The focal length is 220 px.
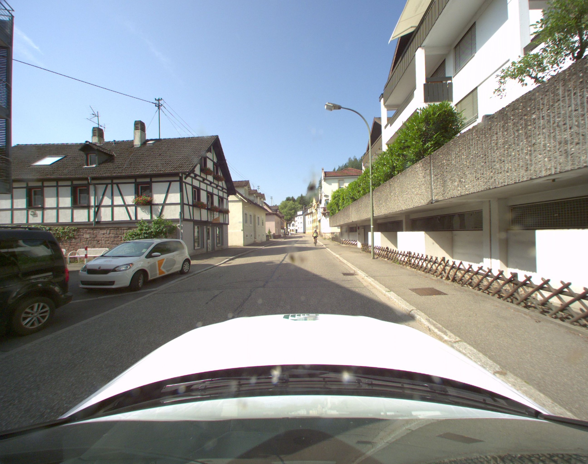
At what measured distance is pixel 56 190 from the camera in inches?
559

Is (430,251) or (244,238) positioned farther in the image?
(244,238)

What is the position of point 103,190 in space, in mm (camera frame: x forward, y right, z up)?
(14084, -12438, 2514)

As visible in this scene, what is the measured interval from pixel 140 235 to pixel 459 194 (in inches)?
583

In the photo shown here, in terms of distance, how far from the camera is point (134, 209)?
14.0 meters

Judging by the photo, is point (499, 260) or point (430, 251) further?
point (430, 251)

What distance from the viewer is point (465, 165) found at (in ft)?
15.2

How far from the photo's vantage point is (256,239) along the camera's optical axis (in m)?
31.0

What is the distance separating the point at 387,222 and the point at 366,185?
12.0 feet

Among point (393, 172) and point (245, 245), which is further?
point (245, 245)

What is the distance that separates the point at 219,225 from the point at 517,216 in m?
18.6

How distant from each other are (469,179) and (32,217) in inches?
900

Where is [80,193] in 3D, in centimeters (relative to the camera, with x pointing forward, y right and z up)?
(1516, -1499, 254)

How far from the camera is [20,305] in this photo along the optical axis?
3.69 m

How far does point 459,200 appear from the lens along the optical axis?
19.4 ft

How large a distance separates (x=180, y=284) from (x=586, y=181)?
9.97 m

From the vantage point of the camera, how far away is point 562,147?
9.60 feet

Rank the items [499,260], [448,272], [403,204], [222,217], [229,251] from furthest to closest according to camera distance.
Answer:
[222,217]
[229,251]
[403,204]
[448,272]
[499,260]

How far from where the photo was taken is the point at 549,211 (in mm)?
4857

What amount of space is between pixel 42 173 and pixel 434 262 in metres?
22.8

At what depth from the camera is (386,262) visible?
940 centimetres

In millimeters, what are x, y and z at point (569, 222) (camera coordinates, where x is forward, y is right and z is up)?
(4337, 5342, 154)

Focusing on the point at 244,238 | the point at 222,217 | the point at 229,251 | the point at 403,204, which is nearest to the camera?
the point at 403,204
